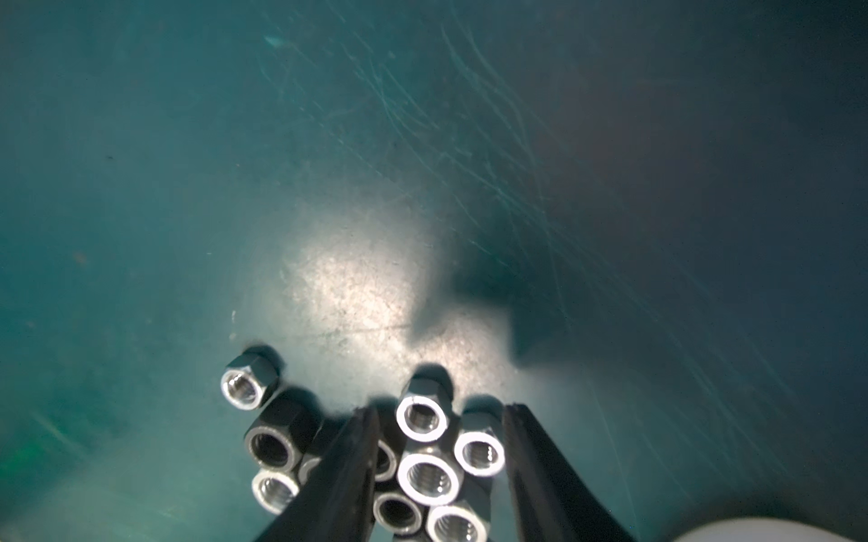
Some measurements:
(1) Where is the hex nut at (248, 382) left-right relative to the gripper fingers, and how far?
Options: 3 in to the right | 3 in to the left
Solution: 3 in to the left
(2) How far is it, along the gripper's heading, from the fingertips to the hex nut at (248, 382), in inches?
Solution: 1 in.
